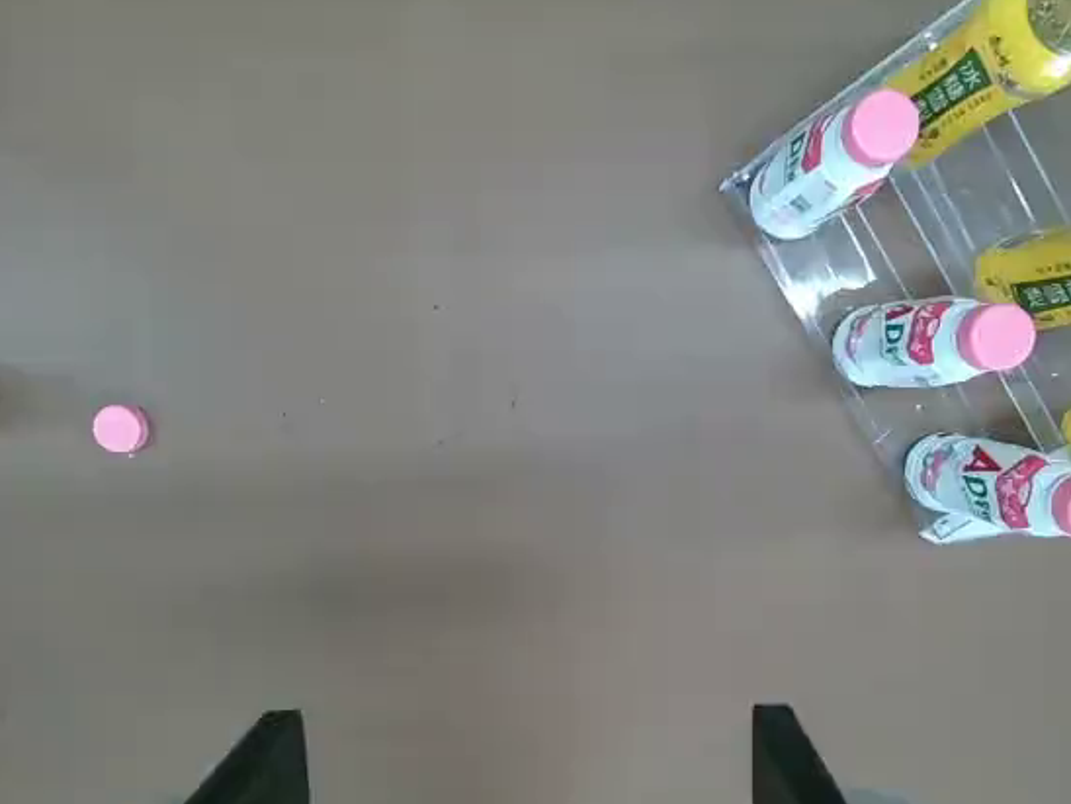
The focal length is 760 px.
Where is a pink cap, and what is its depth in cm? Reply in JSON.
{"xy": [880, 126], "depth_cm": 42.3}
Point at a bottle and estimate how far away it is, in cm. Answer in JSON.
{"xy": [833, 161], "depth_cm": 45.2}
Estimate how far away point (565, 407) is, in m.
0.632
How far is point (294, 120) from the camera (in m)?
0.604
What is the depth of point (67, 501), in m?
0.632
